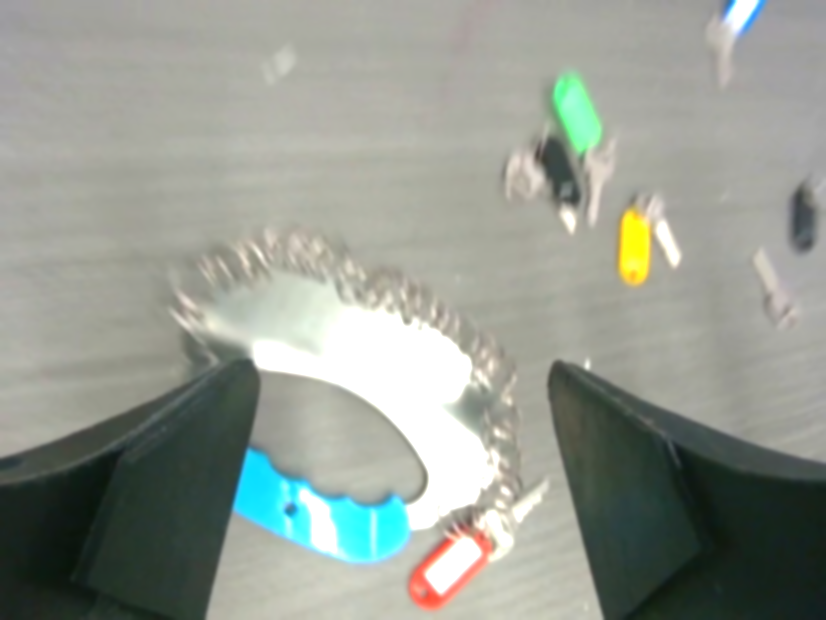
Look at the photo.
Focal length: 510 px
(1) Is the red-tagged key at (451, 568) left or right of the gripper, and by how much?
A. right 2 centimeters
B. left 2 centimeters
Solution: A
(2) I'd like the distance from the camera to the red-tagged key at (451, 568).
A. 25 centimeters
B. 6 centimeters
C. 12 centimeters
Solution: A
